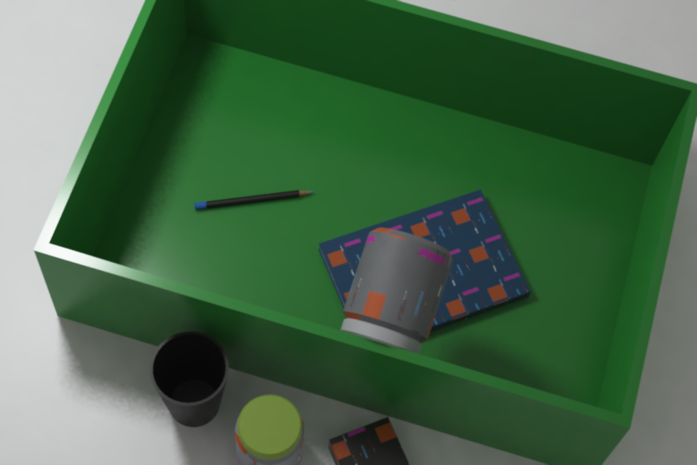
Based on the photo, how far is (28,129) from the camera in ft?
5.219

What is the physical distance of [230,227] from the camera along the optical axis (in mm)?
1546

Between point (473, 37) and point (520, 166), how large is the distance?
0.186 metres

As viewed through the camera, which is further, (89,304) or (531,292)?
(531,292)

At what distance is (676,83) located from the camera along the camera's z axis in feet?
4.805

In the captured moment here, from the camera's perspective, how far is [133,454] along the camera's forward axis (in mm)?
1429

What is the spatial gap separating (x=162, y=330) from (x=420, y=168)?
0.367m

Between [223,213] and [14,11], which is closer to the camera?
[223,213]

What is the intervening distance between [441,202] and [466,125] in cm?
10.9

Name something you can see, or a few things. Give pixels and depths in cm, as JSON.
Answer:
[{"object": "cup", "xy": [190, 376], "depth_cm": 145.8}, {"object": "jar", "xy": [396, 289], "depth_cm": 131.5}]

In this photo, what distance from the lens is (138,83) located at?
150.1cm

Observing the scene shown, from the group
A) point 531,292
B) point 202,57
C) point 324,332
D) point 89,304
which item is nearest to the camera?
point 324,332

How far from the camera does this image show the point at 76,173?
54.27 inches

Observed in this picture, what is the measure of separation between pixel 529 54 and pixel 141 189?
0.463 metres

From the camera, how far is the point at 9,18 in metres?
1.656

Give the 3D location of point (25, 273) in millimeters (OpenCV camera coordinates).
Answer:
(-357, 45, 1512)

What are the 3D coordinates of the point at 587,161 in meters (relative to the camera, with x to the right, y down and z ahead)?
(0.281, -0.083, 1.609)

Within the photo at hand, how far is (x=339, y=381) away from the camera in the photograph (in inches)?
55.65
